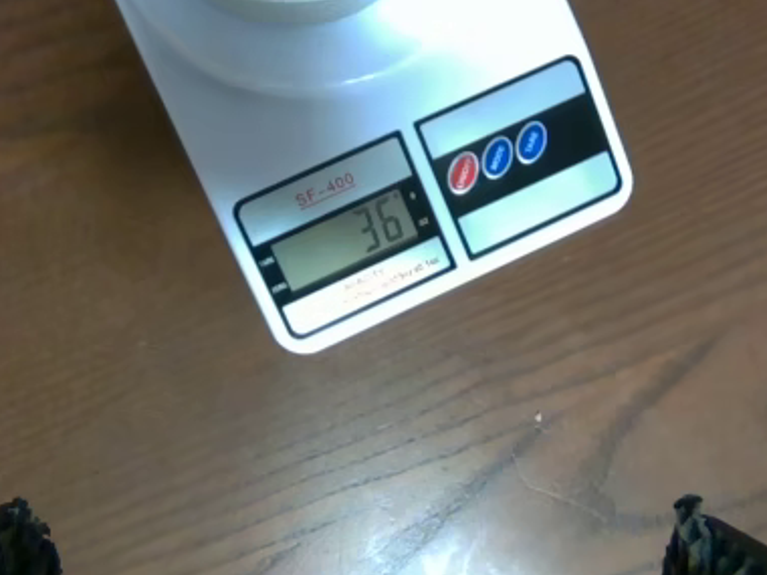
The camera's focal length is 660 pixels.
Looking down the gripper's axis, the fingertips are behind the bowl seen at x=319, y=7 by 13.4 centimetres.
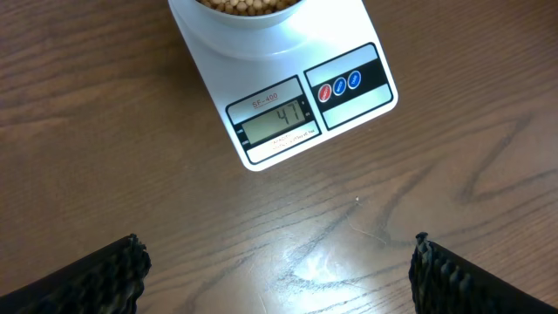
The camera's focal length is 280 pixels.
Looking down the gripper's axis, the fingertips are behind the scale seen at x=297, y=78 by 17.4 centimetres.
